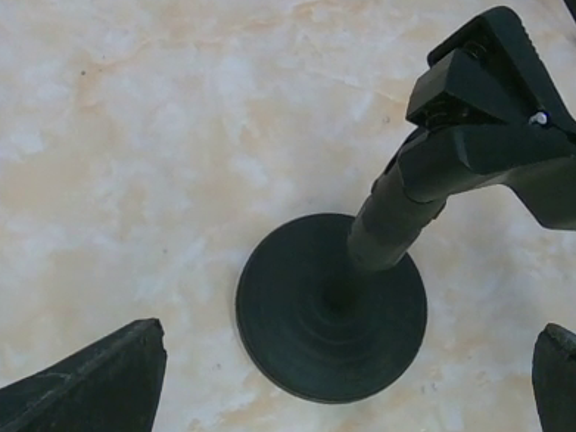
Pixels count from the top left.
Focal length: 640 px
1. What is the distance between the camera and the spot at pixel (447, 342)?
36.7 cm
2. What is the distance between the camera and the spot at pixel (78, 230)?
37.0 cm
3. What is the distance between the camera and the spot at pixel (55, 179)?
38.0 cm
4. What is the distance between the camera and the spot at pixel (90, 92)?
40.3 cm
